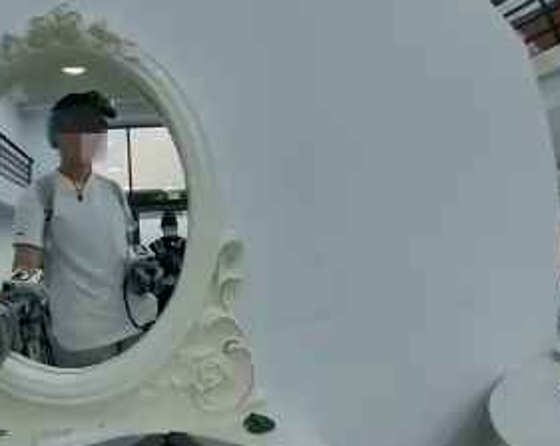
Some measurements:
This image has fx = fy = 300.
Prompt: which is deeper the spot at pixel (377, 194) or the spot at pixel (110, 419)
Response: spot at pixel (377, 194)

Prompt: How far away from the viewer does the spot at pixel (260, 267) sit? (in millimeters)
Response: 514

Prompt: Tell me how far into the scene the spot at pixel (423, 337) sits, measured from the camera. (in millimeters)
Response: 676

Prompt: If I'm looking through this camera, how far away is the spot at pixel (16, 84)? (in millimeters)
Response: 405

